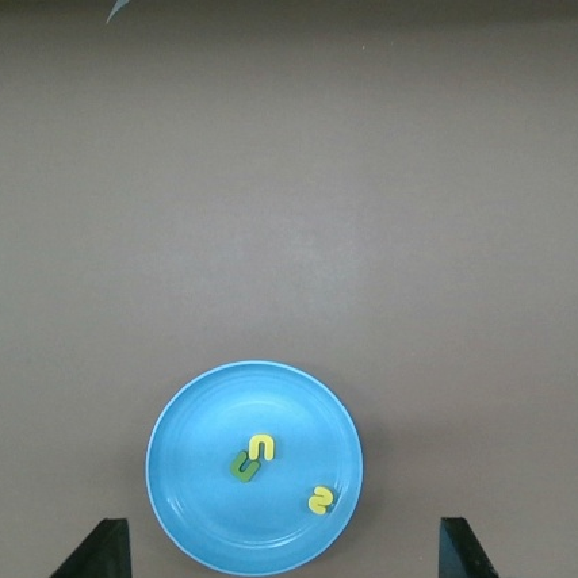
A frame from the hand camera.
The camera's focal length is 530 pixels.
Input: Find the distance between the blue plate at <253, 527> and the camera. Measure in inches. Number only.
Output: 19.6
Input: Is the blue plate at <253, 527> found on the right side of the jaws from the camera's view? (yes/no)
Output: no
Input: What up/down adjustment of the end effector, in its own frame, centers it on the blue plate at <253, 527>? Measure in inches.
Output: 6.0 down
